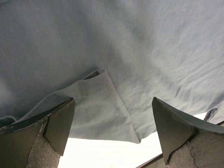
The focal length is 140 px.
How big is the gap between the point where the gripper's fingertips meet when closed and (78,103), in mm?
39

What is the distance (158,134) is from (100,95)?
75mm

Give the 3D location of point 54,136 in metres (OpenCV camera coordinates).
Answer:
(-0.043, 0.038, 0.099)

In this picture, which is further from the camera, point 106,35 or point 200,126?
point 106,35

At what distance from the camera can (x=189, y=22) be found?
154mm

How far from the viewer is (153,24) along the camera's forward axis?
13.9 centimetres

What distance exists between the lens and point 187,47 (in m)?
0.18

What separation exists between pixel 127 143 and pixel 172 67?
162 millimetres

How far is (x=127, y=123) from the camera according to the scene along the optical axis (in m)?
0.22

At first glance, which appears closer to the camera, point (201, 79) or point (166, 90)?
point (166, 90)

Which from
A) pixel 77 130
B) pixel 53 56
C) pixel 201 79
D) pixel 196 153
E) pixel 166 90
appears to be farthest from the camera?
pixel 201 79

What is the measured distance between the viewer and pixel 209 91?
267mm

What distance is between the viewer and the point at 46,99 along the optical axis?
136 mm

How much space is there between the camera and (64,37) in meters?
0.11

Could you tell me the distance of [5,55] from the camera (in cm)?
10.4

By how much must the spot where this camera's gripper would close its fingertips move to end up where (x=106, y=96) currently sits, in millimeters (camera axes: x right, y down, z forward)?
(-8, -4, 16)

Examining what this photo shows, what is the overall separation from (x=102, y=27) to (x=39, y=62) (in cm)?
6.2

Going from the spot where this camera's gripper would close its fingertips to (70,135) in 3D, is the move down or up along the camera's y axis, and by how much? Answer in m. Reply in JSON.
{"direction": "down", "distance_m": 0.049}

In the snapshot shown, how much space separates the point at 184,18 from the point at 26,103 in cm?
18.8

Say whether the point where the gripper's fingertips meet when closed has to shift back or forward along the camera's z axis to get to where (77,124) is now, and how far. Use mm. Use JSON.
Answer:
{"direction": "forward", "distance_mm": 22}

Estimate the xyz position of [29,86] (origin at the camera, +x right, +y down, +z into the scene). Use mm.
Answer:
(-78, 2, 125)

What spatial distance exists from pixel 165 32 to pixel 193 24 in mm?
39

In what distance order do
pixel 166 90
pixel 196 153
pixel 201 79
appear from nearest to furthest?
1. pixel 196 153
2. pixel 166 90
3. pixel 201 79

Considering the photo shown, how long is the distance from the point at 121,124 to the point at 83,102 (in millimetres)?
82

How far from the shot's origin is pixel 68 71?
0.433ft

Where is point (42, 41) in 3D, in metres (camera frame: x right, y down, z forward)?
(-0.057, -0.035, 0.109)

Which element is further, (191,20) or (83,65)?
(191,20)
